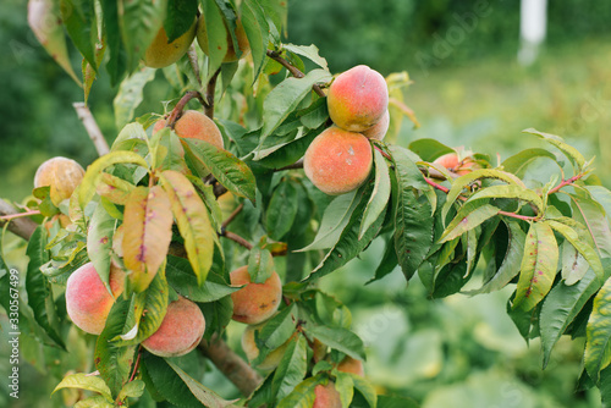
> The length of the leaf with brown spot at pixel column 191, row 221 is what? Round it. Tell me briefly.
Looks like 3 inches.
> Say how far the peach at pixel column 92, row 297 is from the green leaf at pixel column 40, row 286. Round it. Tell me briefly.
Just about 7 inches.
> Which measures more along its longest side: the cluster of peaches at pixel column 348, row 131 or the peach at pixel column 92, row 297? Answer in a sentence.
The cluster of peaches is the bigger object.
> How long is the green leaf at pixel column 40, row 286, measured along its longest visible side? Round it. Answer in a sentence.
I'd guess 5 inches.
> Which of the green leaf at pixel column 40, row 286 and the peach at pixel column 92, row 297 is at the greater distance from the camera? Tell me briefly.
Looks like the green leaf.
